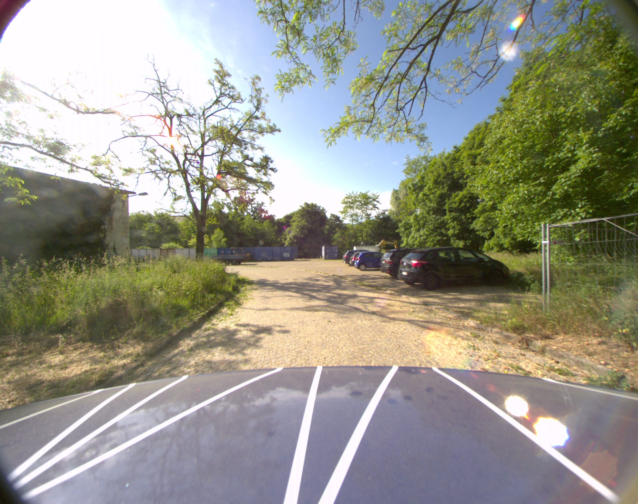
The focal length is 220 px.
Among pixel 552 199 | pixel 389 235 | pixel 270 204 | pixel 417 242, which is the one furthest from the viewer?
pixel 389 235

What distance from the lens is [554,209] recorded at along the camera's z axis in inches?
446

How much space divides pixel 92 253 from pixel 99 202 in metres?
2.98

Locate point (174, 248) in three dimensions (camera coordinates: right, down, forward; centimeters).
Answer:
(-2879, -119, 4433)

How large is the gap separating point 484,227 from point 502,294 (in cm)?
1762

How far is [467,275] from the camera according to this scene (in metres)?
8.58

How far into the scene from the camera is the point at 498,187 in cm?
1368

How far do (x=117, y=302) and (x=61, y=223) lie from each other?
10.3 m

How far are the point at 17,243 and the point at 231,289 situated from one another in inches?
350

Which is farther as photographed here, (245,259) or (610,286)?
(245,259)

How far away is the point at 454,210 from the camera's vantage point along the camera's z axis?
28.7m

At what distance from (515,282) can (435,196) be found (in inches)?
947

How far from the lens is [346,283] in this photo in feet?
38.9

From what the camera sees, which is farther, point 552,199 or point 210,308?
point 552,199

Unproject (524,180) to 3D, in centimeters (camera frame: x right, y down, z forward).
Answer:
(1035, -374, 1135)

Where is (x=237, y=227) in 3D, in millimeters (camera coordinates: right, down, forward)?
(-22968, -7498, 61919)

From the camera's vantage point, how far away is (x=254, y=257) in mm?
39852

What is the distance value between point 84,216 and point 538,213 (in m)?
23.4

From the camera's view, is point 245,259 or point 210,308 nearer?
point 210,308

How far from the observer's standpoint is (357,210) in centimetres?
5301

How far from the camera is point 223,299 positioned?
7974 mm

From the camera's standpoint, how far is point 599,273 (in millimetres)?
6919

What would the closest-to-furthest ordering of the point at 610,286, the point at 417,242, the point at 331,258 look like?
1. the point at 610,286
2. the point at 417,242
3. the point at 331,258
